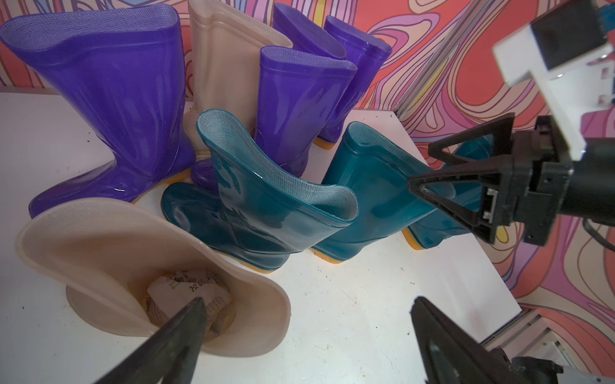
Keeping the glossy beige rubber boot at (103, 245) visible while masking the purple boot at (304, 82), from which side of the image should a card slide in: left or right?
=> Right.
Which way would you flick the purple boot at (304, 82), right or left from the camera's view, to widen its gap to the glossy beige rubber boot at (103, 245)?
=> Right.
